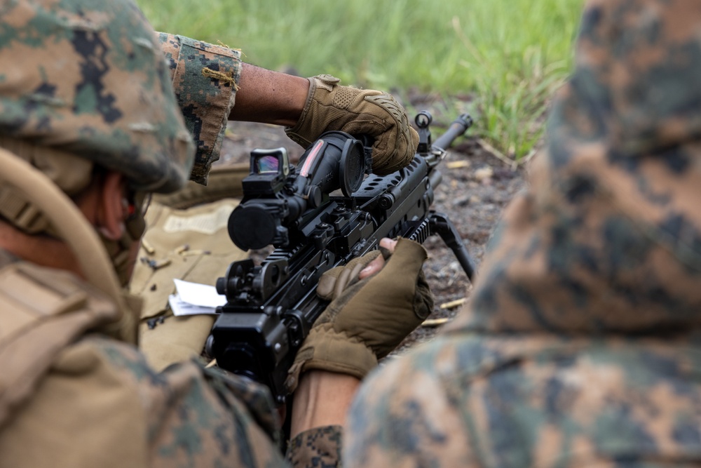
the m249 machine gun at pixel (316, 239) observed depth = 1.58 m
viewer distance to pixel (29, 358) = 1.11 m
the tan fabric pack at pixel (185, 262) z-depth = 2.13 m
pixel (516, 96) vs the white paper on ground at pixel (195, 299) nearer = the white paper on ground at pixel (195, 299)
camera range gap the camouflage sleeve cuff at pixel (203, 93) over pixel (452, 386) = 0.62 m
farther from camera (pixel (561, 68) vs the tan glove at pixel (366, 314)) = pixel (561, 68)
